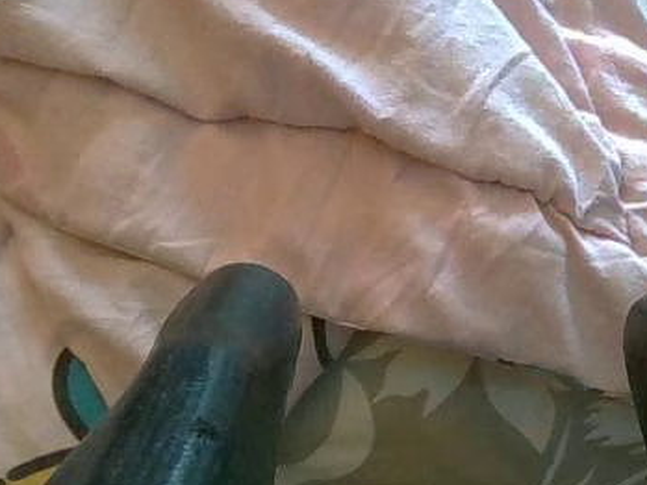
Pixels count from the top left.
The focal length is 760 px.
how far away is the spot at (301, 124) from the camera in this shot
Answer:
Estimated at 21.8 cm.
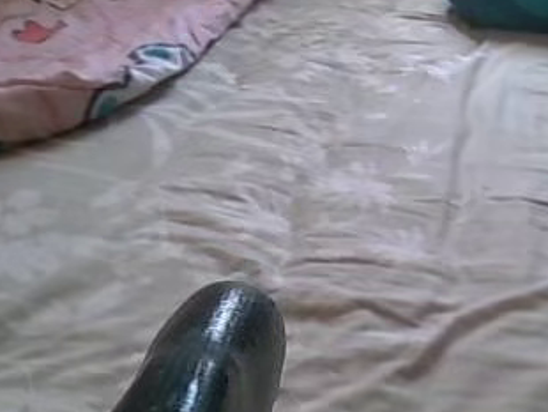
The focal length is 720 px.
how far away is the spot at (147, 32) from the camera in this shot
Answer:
Estimated at 92.6 cm.
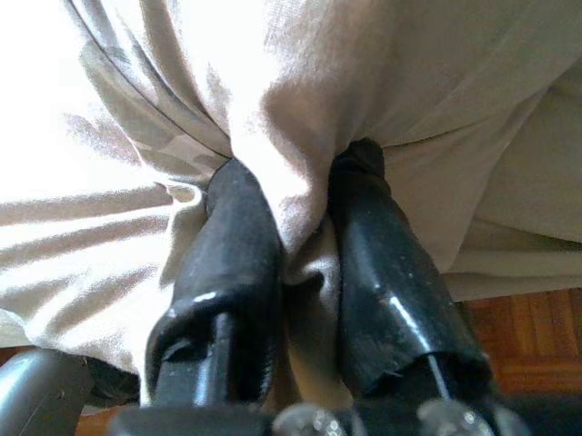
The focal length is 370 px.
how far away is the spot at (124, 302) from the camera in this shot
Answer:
Estimated at 10.2 cm.
